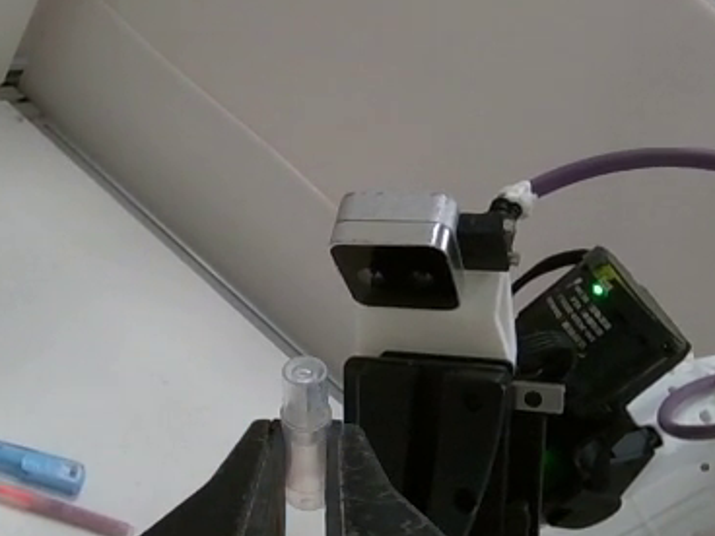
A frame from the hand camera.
Pixel (45,375) appears at a camera distance of 63.2 cm.
Along the camera's viewing axis, pixel (440,278) is 25.9 cm out.
The photo places pixel (696,480) at a depth of 53.1 cm.
